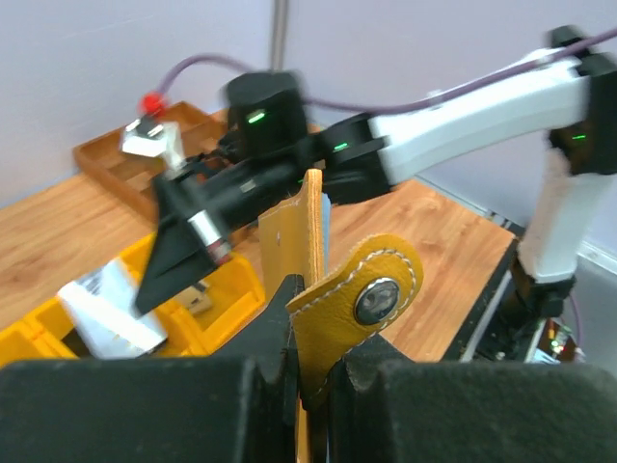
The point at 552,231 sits 48.2 cm from the camera.
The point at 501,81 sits 36.6 cm from the camera.
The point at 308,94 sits 109.4 cm from the camera.
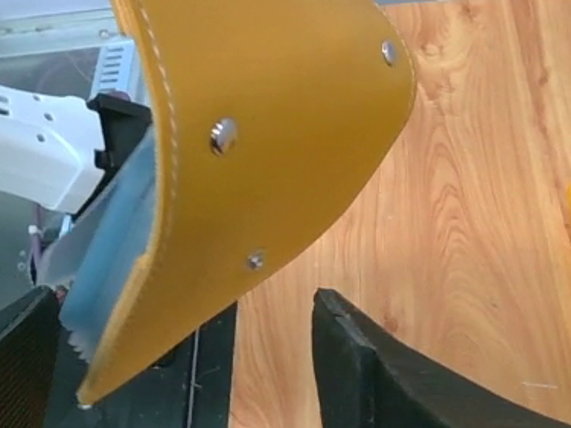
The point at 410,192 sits 55.2 cm from the camera.
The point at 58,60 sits 68.2 cm from the camera.
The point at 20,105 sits 38.1 cm from the camera.
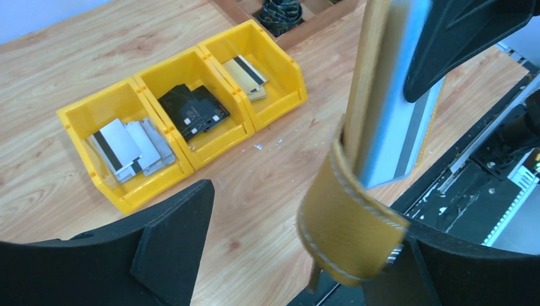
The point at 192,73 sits 51.2 cm from the camera.
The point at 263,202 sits 45.8 cm from the camera.
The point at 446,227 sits 46.7 cm from the camera.
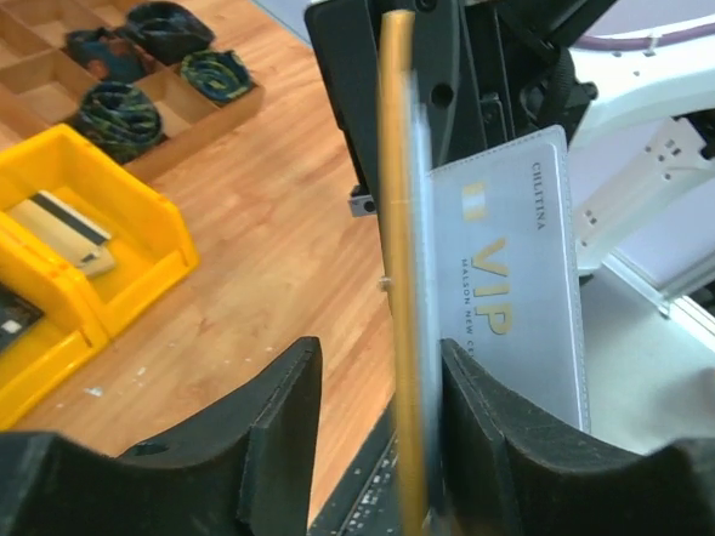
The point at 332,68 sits 19.7 cm from the camera.
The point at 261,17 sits 88.6 cm from the camera.
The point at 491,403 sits 9.2 cm from the camera.
